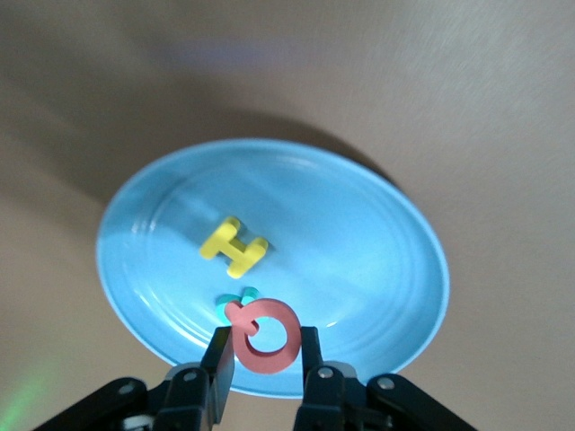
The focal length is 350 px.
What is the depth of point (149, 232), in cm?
19.8
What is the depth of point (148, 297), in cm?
22.6
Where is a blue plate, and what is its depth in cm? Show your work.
Pixel: (354, 259)
Opposite edges: (98, 240), (447, 273)
Size in the image = sqrt((447 - 98)^2 + (273 - 240)^2) = 351 px
Physical size ≈ 18.3 cm
Distance = focal length * physical size / size in the image = 350 * 18.3 / 351 = 18.2 cm
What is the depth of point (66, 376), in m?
0.311
